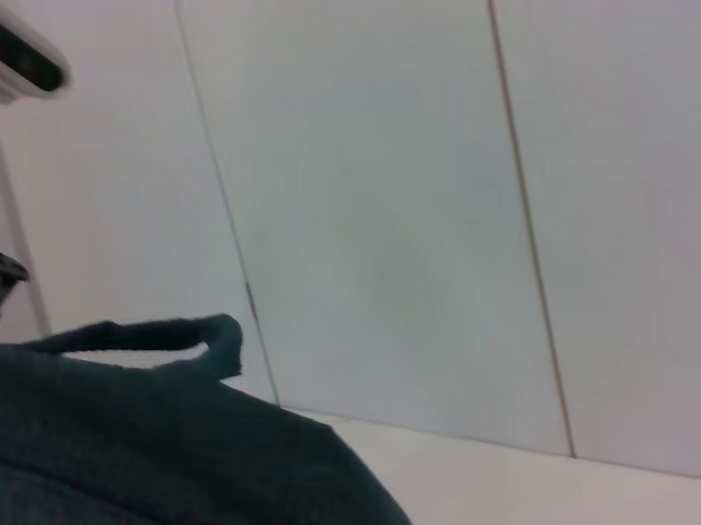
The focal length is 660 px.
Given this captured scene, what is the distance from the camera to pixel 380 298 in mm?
587

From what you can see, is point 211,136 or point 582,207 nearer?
point 582,207

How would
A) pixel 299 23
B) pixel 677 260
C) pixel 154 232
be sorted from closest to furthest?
pixel 677 260 → pixel 299 23 → pixel 154 232

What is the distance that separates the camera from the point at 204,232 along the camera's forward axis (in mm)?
785

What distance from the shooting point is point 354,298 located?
615mm

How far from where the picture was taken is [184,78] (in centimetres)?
71.4

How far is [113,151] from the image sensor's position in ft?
2.91

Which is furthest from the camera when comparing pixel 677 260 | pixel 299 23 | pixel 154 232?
pixel 154 232

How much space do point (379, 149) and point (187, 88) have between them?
0.940 feet

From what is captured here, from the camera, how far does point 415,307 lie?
1.831ft

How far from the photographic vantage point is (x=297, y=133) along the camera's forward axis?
0.60 metres

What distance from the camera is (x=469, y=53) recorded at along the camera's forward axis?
0.45m

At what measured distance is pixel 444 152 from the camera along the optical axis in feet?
1.59

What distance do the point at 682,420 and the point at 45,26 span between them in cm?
91.1

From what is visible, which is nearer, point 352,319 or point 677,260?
point 677,260

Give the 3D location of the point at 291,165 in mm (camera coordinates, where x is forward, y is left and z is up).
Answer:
(625, 62, 94)

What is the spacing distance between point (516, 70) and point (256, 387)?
507mm

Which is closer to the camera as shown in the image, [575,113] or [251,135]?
[575,113]

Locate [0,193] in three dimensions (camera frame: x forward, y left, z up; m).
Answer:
(1.261, 0.672, 0.135)

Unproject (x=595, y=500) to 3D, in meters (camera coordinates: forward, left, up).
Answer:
(0.422, -0.150, -0.149)

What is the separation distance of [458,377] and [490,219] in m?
0.14

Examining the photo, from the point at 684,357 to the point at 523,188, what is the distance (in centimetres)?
14.3

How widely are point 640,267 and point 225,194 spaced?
458 millimetres
